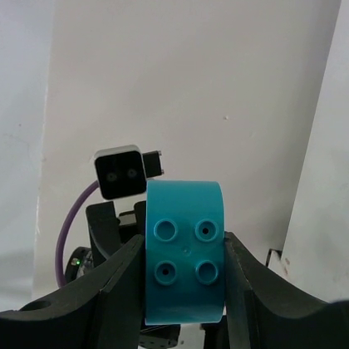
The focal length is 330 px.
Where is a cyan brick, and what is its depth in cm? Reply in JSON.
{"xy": [184, 255], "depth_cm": 12.7}
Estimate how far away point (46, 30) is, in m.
0.700
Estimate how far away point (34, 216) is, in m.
0.815
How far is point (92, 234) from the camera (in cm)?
23.7
